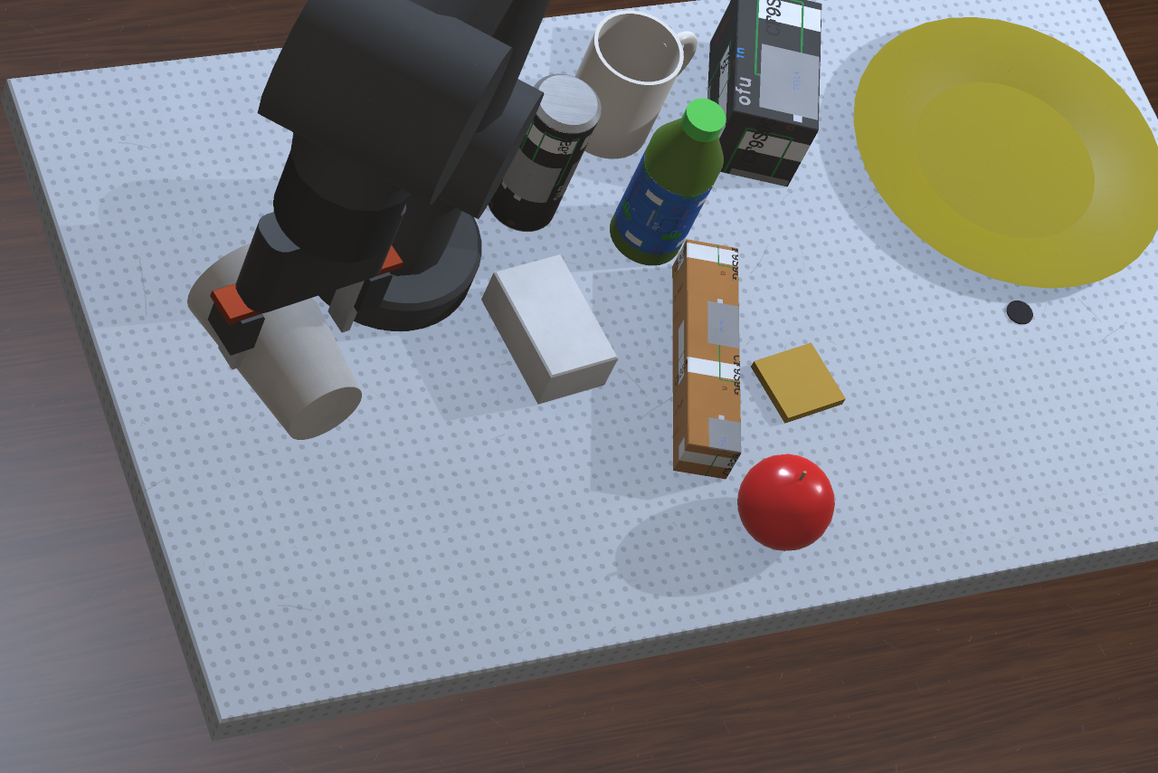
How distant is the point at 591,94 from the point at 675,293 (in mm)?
177

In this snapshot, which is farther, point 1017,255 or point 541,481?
point 1017,255

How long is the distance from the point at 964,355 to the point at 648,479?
299 millimetres

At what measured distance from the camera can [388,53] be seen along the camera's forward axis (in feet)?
6.78

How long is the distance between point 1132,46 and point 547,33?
1592mm

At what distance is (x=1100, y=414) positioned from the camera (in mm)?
2865

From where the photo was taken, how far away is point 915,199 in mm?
2915

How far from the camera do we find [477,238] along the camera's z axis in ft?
9.01

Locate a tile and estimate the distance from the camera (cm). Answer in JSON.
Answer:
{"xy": [798, 383], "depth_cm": 278.9}

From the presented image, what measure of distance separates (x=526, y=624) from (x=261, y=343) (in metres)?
0.42

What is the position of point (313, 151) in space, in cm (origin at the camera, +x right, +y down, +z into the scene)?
(-15.1, -13.4, 212.8)

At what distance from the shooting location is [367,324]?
2711 mm

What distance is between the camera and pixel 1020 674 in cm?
382.9

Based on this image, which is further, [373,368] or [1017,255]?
[1017,255]

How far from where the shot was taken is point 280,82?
2.08 m

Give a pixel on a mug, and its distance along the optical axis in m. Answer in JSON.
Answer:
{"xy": [631, 78], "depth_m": 2.885}

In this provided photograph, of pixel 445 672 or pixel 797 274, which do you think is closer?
pixel 445 672

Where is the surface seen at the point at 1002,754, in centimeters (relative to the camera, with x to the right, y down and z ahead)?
(42.7, 37.1, 377.0)

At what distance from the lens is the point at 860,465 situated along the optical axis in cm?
277.4
